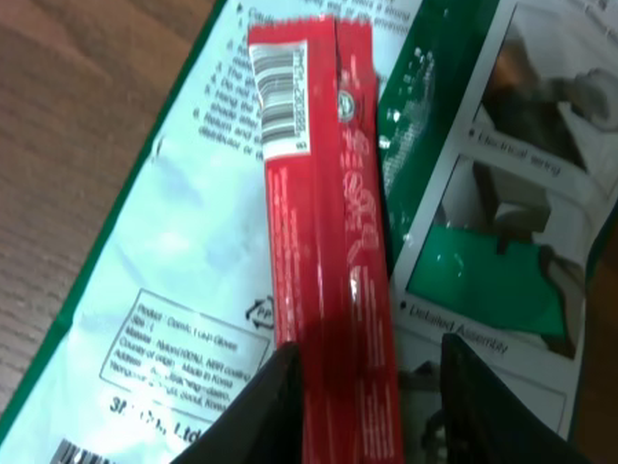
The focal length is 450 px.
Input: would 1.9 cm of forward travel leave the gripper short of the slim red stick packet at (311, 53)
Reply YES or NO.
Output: YES
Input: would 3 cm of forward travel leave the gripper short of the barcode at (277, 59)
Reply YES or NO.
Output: YES
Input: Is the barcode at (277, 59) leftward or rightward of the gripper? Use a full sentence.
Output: The barcode at (277, 59) is positioned to the gripper's left.
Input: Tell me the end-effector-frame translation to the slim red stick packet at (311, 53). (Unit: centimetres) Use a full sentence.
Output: In the gripper's frame, the offset from the fingertips to the slim red stick packet at (311, 53) is 1.2 cm left, 6.1 cm up and 4.6 cm forward.
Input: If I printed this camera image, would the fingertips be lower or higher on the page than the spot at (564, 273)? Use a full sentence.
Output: The fingertips are lower in the camera image.
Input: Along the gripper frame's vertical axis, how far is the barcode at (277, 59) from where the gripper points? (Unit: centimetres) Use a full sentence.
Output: The gripper's vertical error to the barcode at (277, 59), expressed in its own frame, is 6.0 cm up.
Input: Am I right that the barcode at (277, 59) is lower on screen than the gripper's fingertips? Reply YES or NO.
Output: NO.
